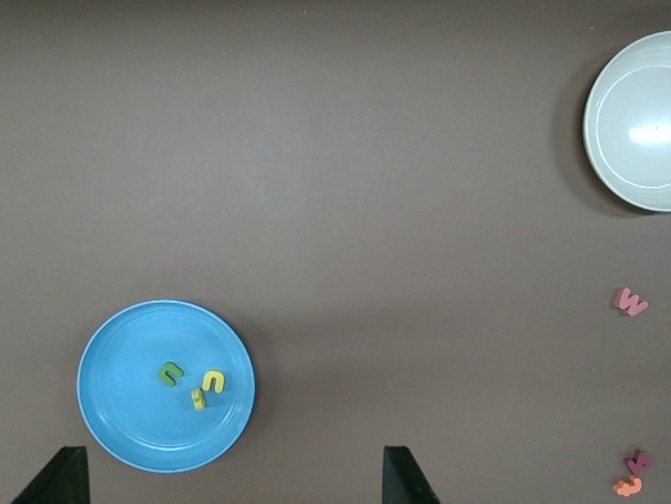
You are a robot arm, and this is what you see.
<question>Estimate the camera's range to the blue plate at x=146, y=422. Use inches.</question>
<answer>Somewhere near 22.7 inches.</answer>
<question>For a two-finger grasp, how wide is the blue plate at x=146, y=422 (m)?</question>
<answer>Close to 0.198 meters.</answer>
